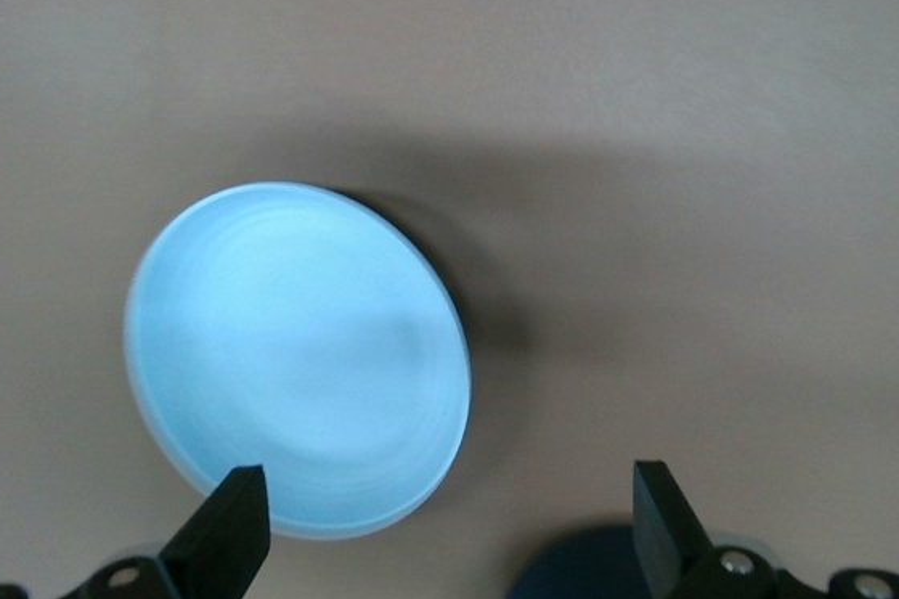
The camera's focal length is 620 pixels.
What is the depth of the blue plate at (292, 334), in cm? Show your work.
Actual size ≈ 20.2 cm
Edges: (138, 270), (458, 444)
Apparent size = √((458 − 138)² + (444 − 270)²) = 364 px
Depth = focal length × actual size ÷ apparent size = 620 × 20.2 ÷ 364 = 34.4 cm
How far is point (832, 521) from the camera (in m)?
0.32
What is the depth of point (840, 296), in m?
0.30
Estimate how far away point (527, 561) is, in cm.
35.7
